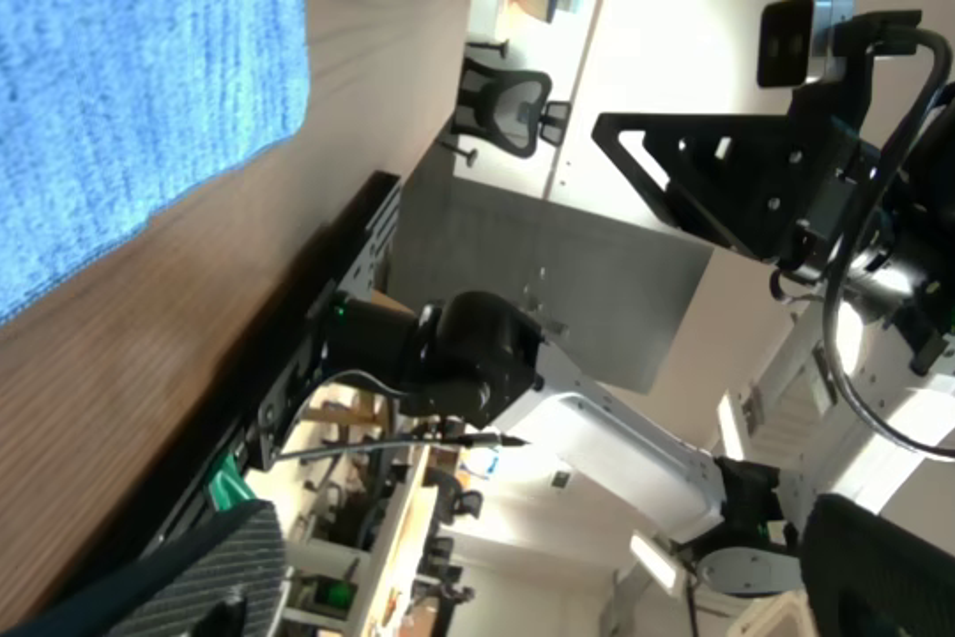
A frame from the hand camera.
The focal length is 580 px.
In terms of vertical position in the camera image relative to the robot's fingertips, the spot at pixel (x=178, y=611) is further down.
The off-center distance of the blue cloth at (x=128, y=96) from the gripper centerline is 13.7cm left.
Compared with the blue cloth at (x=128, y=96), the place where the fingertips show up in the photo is lower.
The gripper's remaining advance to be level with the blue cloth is 13.6cm.
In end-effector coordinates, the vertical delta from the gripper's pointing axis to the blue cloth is 5.5cm up.
